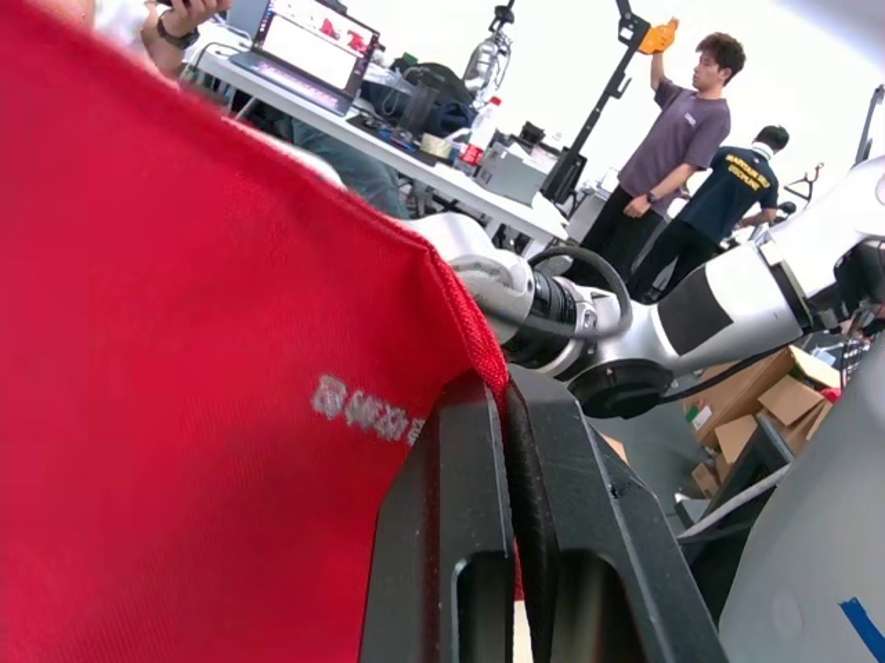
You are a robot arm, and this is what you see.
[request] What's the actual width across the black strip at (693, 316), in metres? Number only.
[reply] 0.034
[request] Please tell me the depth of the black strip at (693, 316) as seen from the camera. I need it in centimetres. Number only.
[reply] 32.7
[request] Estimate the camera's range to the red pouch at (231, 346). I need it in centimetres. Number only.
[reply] 10.5
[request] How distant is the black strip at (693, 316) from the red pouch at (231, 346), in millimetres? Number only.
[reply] 295
